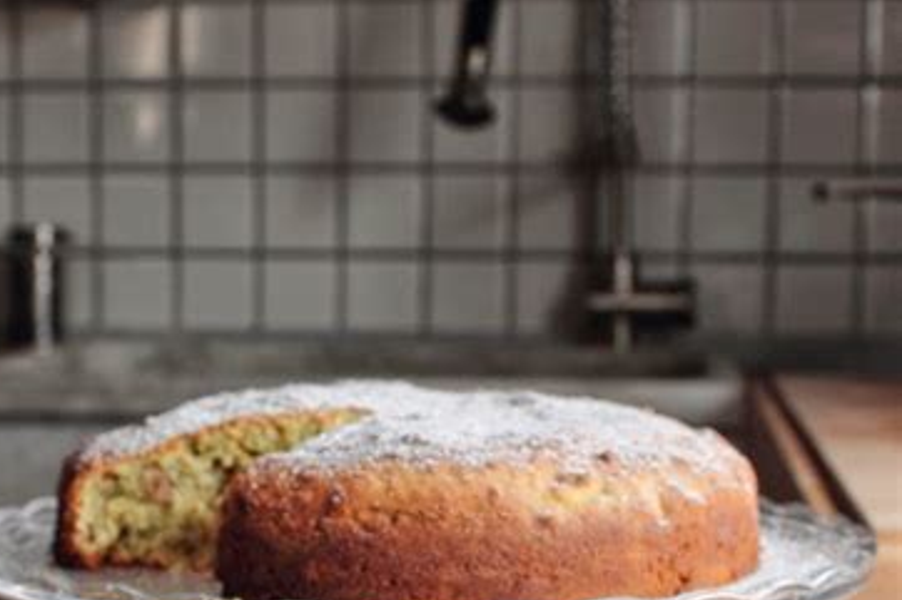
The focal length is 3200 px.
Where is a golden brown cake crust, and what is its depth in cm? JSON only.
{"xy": [449, 501], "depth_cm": 98.6}
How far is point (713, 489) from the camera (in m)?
1.00
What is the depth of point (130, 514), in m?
1.07
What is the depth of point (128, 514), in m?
1.07
